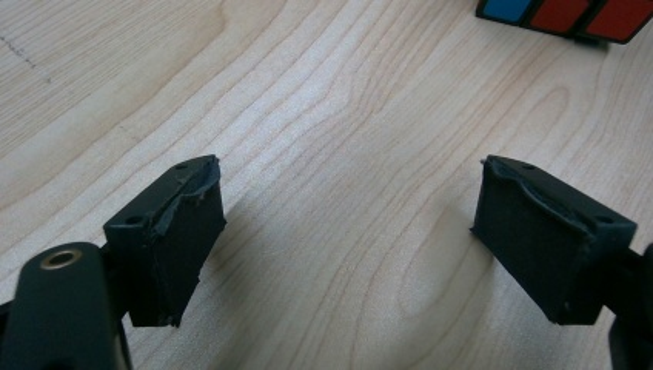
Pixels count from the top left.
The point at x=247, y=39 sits 5.4 in from the camera.
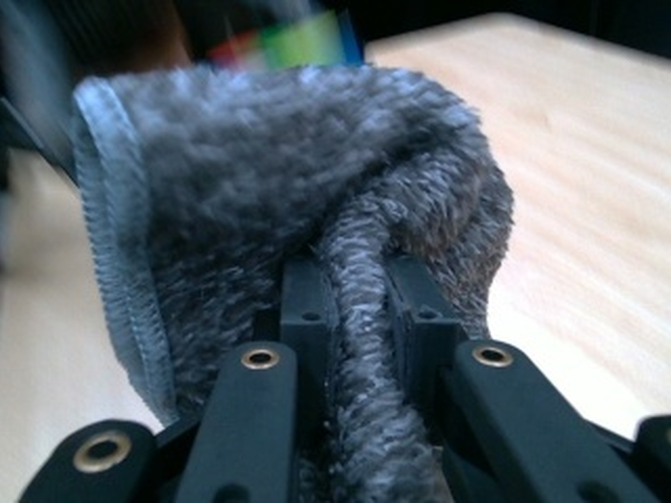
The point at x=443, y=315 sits 3.0 in from the camera.
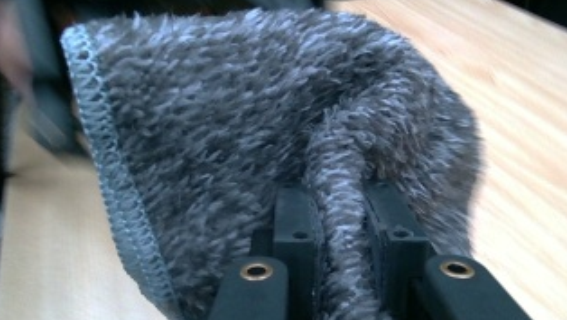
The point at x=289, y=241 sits 2.9 in from the camera.
